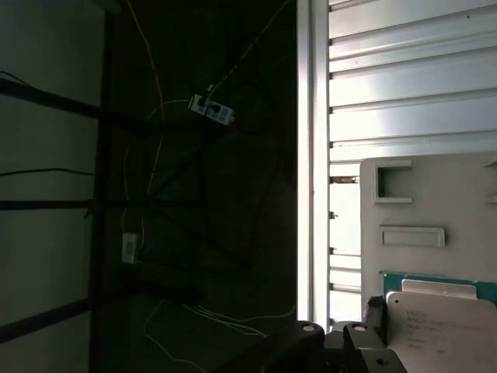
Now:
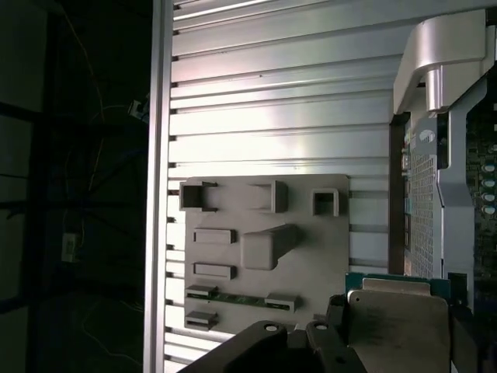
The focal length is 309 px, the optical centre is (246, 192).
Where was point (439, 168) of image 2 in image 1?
out of view
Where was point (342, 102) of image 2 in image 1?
out of view
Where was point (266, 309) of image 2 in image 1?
out of view
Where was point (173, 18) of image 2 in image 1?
out of view
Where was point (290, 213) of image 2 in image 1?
out of view
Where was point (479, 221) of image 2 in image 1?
out of view
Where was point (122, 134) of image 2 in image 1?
[161, 129]
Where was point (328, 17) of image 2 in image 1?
out of view
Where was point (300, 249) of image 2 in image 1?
out of view
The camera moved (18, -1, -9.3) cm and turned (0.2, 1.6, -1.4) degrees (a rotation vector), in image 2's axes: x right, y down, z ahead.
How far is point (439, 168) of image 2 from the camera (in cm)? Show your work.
Same point in image 1: out of view, so can't triangulate
Estimated depth ~ 19.1 cm
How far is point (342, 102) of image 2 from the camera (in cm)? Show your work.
Same point in image 1: out of view, so can't triangulate
Estimated depth ~ 34.5 cm
